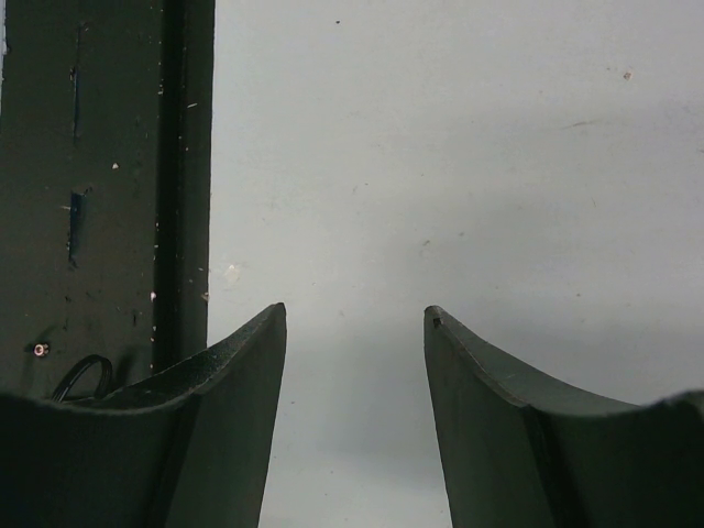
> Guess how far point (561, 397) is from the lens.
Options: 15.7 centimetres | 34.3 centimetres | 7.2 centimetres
7.2 centimetres
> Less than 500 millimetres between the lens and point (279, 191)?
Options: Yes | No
Yes
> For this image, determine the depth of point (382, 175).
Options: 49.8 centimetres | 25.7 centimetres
25.7 centimetres
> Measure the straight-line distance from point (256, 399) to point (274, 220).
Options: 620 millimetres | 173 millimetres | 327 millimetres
173 millimetres
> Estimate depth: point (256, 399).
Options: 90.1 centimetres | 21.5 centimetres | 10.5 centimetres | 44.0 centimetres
10.5 centimetres
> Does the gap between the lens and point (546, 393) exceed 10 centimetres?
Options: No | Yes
No
